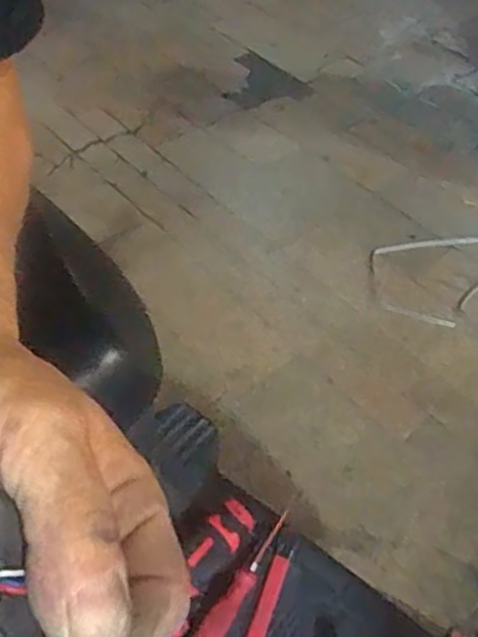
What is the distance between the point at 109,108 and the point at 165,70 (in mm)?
268

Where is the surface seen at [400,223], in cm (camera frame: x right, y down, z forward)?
(44.9, -26.3, 182.2)

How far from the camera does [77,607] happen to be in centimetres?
17.3

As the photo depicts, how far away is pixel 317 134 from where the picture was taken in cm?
207.4

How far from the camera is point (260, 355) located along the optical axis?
1507mm

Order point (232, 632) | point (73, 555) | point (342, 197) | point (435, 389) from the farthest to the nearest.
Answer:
point (342, 197)
point (435, 389)
point (232, 632)
point (73, 555)

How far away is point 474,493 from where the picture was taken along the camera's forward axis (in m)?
1.296

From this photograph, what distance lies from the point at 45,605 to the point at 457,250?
171.3 centimetres

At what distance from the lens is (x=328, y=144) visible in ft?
6.730

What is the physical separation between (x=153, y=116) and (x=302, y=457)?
1170 millimetres

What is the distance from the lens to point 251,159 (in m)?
1.956

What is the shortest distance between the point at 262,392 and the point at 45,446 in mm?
1258

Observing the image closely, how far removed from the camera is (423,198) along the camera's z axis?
188.8 centimetres

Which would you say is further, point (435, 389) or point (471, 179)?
point (471, 179)

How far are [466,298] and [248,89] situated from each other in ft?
3.423

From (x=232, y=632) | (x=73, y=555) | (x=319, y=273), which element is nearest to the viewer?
(x=73, y=555)

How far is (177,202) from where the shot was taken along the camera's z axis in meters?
1.805

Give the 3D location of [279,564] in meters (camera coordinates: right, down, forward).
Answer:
(0.052, 0.299, 0.875)

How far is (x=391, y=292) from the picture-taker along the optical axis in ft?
5.400

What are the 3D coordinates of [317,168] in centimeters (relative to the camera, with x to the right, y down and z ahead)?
(23.7, -45.3, 197.3)

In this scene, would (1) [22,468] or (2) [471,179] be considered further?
(2) [471,179]

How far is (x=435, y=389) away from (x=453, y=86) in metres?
1.387

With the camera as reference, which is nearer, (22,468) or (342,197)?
(22,468)
